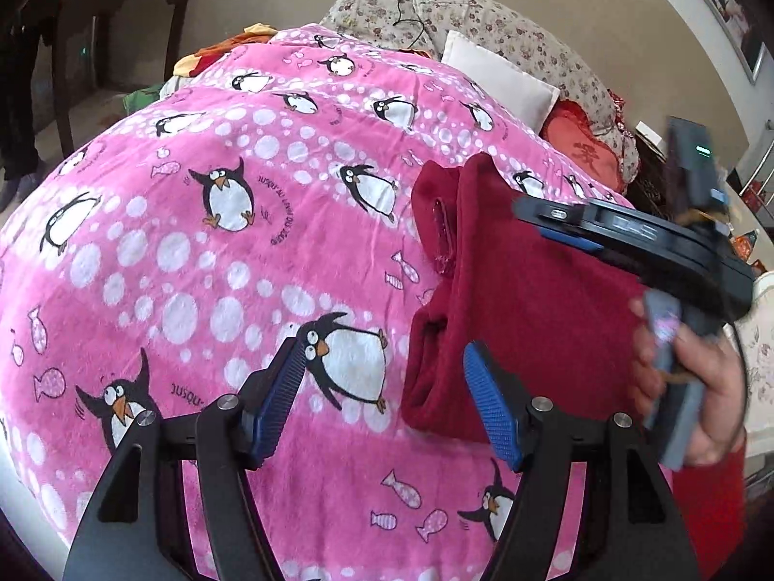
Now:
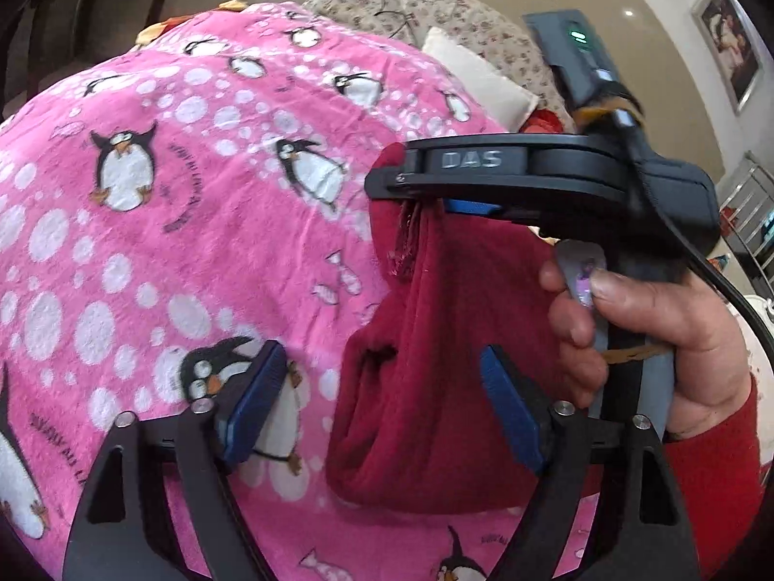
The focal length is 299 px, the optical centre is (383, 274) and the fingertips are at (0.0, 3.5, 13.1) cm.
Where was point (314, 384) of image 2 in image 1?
[394, 346]
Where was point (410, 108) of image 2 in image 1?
[441, 124]
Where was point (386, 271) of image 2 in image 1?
[436, 268]
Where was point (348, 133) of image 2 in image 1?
[393, 154]
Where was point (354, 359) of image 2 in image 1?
[419, 329]
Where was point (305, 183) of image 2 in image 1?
[367, 201]
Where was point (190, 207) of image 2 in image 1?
[287, 225]
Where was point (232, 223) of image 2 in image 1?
[319, 235]
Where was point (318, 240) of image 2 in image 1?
[384, 244]
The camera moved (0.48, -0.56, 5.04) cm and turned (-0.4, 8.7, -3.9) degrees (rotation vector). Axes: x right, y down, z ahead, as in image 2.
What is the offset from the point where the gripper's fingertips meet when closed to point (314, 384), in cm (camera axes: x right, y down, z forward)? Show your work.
Match in image 1: (394, 346)
Lens distortion: too large to triangulate
Estimated depth ≈ 11.1 cm
Right of the camera ≈ -2.8 cm
Down from the camera ≈ 4.4 cm
From the fingertips = (right, down, depth) - fingertips = (-2.8, 4.4, 11.1) - (0.0, 3.5, 13.1) = (-2.8, 0.9, -2.0) cm
Between the fingers? maybe
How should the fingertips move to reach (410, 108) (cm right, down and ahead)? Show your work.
Match in image 1: (441, 124)
Lens distortion: too large to triangulate
Estimated depth ≈ 26.9 cm
Right of the camera ≈ 2.7 cm
Down from the camera ≈ -16.8 cm
From the fingertips = (right, down, depth) - fingertips = (2.7, -16.8, 26.9) - (0.0, 3.5, 13.1) = (2.7, -20.3, 13.8) cm
Between the fingers? no
